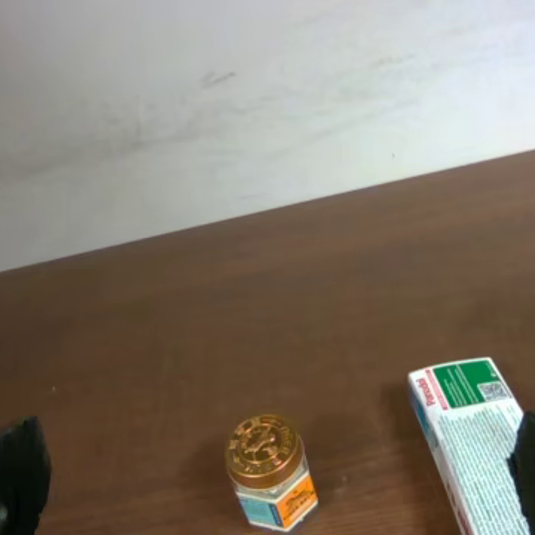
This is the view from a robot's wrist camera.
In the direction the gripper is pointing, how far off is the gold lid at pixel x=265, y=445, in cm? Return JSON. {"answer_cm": 10.7}
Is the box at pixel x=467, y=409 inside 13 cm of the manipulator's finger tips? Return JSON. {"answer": false}
